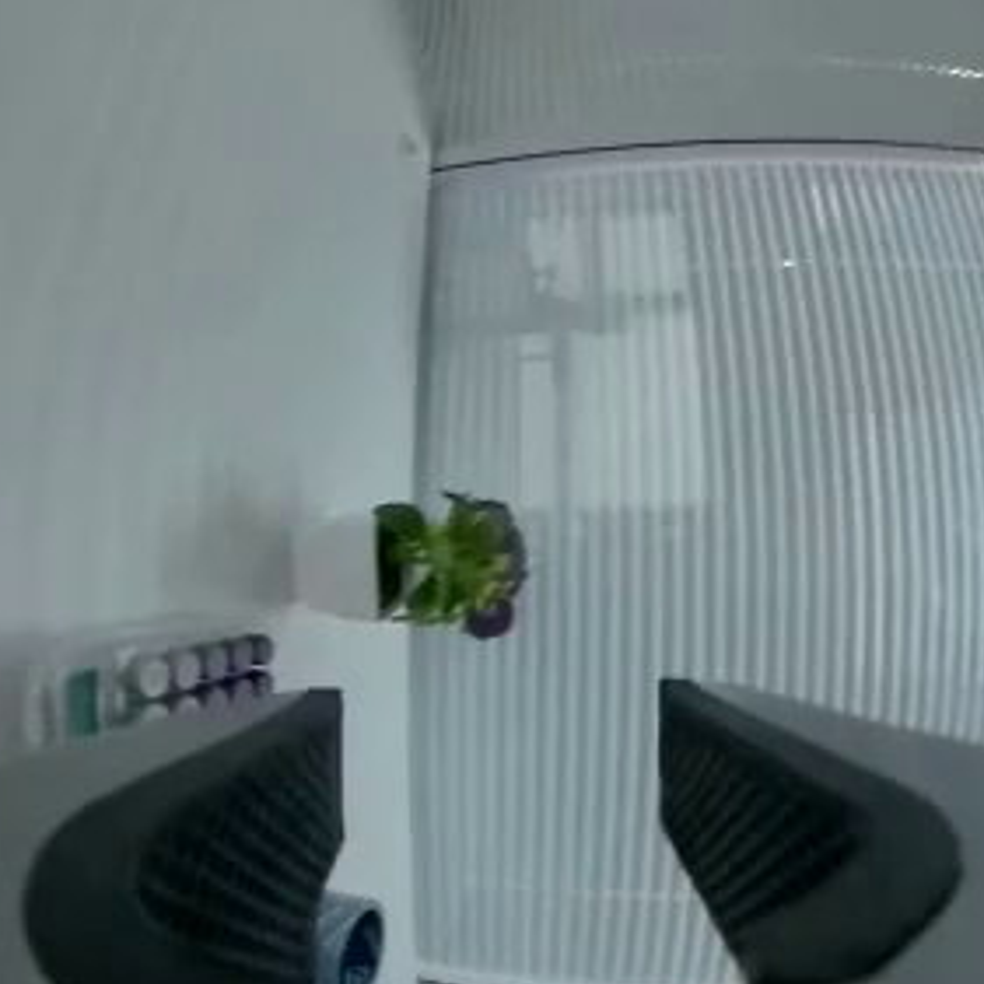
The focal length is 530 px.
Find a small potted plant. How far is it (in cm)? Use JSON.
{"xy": [453, 569], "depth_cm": 32.2}
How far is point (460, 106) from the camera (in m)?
0.65
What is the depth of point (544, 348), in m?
0.58
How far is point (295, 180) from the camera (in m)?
0.36
